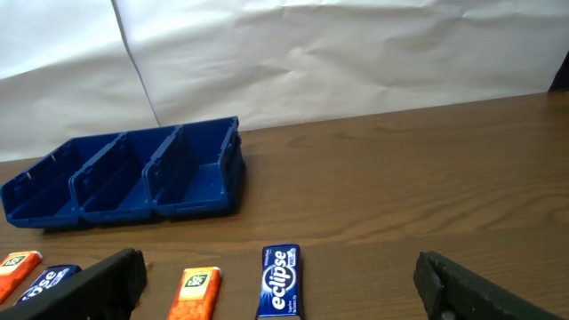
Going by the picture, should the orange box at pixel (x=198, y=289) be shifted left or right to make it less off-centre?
right
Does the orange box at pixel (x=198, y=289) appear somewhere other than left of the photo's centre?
no
